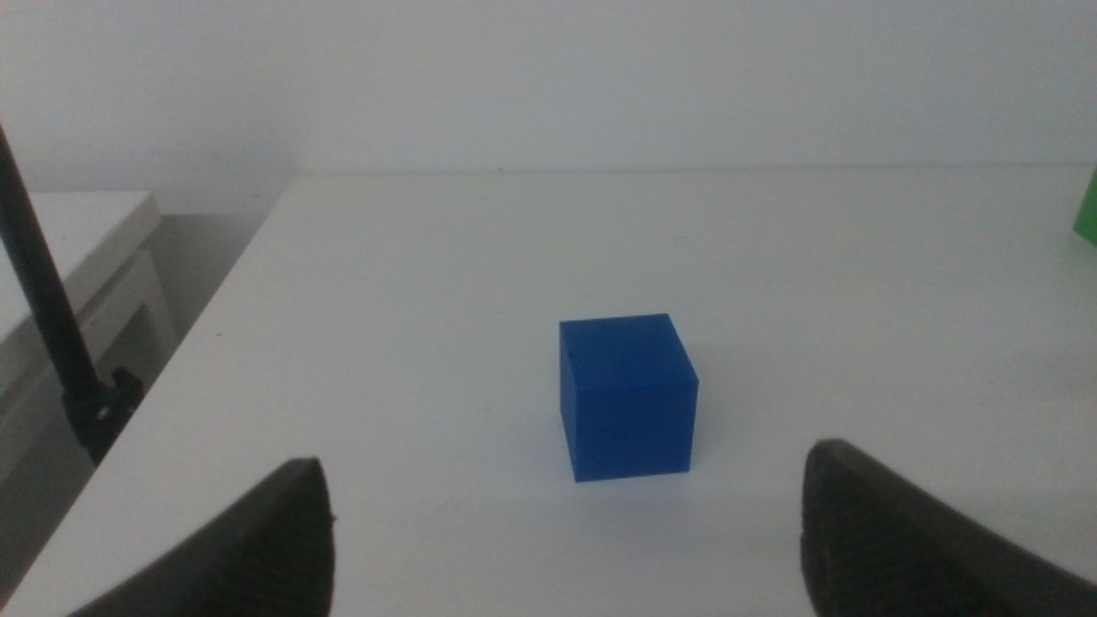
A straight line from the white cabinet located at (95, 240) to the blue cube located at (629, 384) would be 421mm long.
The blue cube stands 54mm high.
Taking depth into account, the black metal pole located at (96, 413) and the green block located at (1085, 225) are 641mm apart.
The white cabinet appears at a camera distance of 537mm.
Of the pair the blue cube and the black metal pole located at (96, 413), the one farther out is the black metal pole.
